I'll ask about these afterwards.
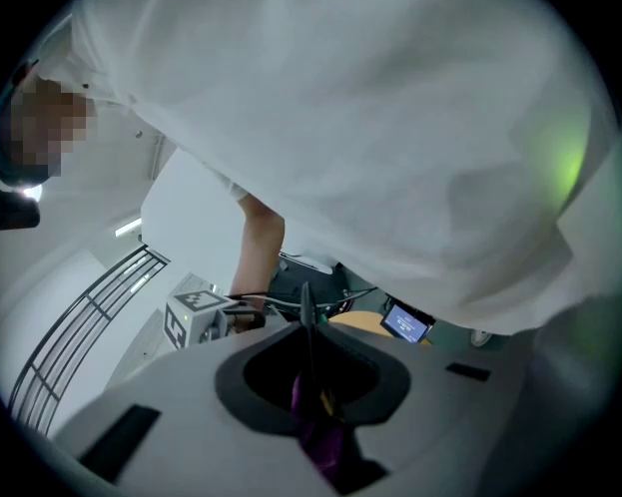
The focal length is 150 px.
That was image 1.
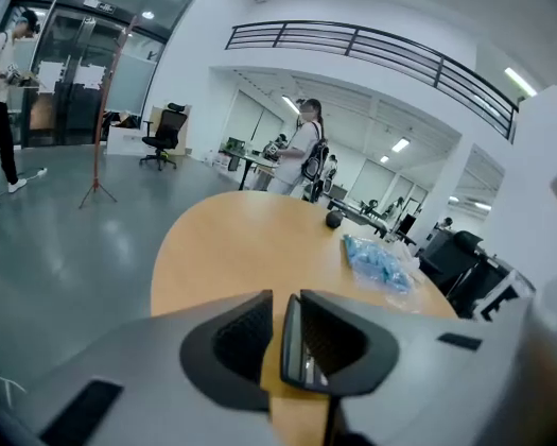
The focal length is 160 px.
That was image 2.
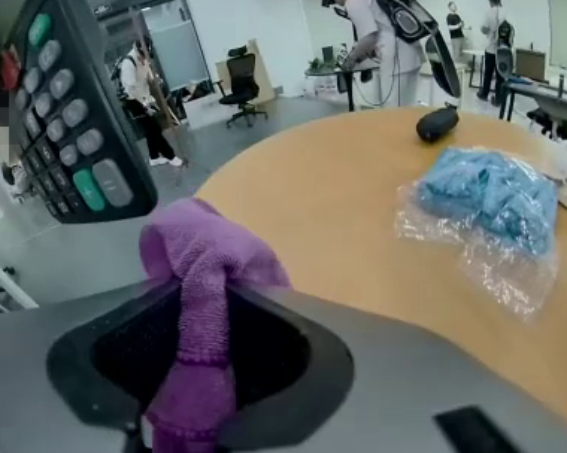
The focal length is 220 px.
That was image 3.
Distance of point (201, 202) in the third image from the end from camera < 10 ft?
yes
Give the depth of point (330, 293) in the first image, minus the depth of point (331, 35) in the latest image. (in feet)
-8.0 ft
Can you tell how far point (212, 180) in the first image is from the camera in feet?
5.5 ft
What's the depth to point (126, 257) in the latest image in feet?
4.6 ft
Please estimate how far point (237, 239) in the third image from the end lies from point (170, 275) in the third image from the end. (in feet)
5.2 ft
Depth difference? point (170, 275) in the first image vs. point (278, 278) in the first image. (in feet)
2.0 ft
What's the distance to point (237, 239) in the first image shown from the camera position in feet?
6.9 ft
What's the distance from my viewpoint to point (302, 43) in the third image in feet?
12.8 ft
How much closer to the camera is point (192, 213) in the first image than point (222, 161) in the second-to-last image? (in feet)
8.9 ft
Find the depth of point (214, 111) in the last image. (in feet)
11.3 ft
